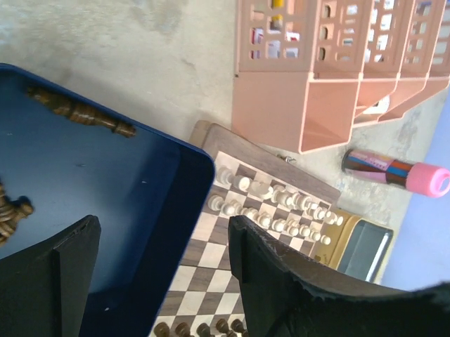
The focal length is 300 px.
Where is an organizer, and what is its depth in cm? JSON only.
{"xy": [344, 61], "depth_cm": 29.5}
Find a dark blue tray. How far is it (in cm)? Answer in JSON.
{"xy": [134, 180], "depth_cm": 27.8}
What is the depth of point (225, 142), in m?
0.297
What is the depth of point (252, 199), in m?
0.345
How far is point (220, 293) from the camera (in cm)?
35.5
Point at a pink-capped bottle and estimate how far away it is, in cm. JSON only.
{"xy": [424, 178], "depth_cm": 39.3}
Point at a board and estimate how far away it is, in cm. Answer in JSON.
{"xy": [202, 300], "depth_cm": 34.1}
